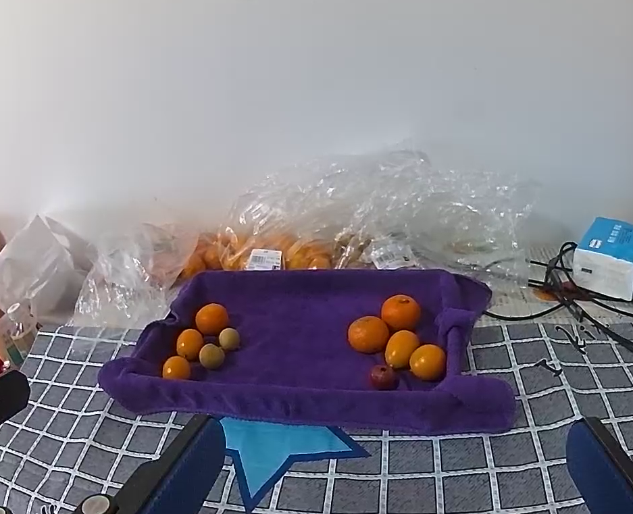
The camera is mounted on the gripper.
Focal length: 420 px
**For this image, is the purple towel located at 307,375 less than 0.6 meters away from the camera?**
yes

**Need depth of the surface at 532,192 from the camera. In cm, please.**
51.0

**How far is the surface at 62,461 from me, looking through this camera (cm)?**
33.1

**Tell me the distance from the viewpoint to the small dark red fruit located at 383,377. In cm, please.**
36.3

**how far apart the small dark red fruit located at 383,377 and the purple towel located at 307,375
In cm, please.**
8.1

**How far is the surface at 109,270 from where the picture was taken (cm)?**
56.7

